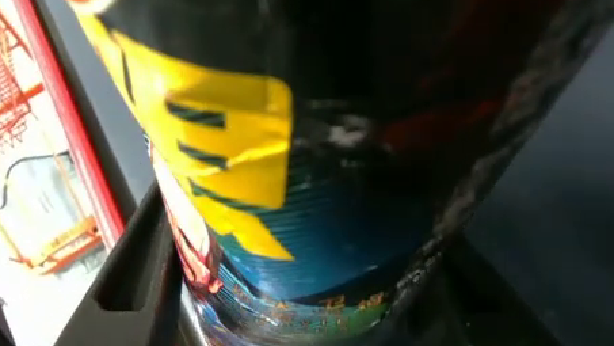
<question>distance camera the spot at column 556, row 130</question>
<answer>0.220 m.</answer>
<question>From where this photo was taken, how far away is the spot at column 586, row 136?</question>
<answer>0.218 m.</answer>
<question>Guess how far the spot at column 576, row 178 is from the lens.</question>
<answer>0.208 m.</answer>
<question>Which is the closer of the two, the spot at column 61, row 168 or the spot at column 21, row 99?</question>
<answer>The spot at column 21, row 99.</answer>
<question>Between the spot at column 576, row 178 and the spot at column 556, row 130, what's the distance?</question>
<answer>0.025 m.</answer>
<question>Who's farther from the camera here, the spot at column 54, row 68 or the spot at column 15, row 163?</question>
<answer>The spot at column 15, row 163.</answer>
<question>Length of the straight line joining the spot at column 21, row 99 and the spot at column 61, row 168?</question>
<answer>0.265 m.</answer>
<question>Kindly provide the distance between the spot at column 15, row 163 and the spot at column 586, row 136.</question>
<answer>1.453 m.</answer>
